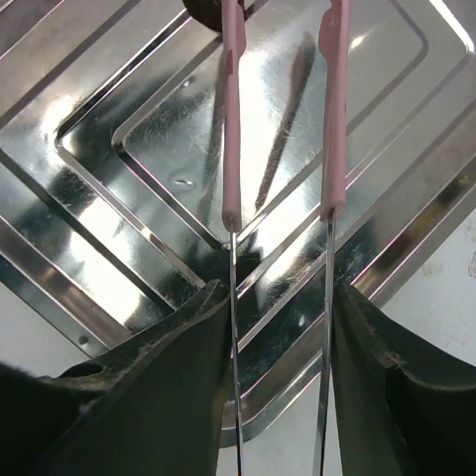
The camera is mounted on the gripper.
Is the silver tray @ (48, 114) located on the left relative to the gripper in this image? Yes
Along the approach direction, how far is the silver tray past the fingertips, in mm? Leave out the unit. 111
